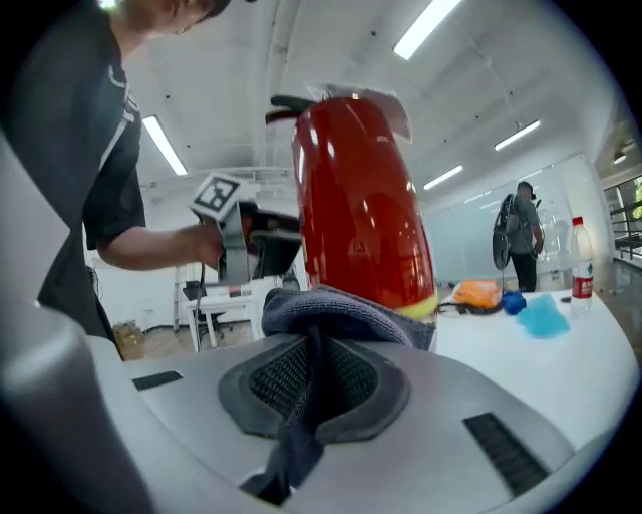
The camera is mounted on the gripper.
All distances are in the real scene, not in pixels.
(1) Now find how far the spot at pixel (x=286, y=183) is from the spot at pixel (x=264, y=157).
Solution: About 29.2 in.
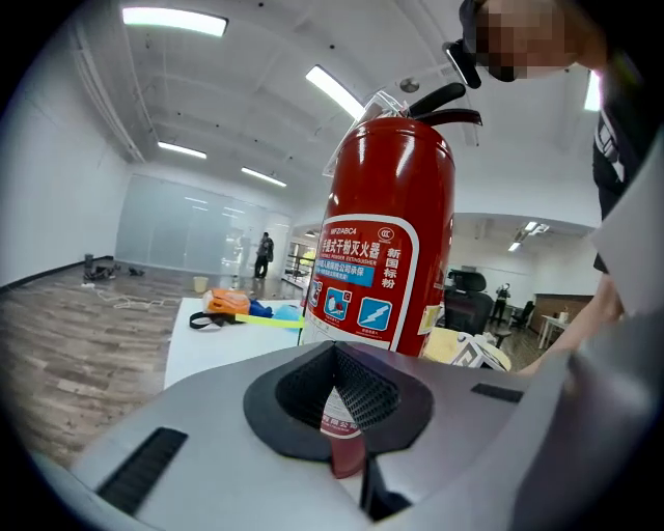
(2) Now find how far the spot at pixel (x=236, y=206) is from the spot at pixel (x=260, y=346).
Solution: About 190.5 in.
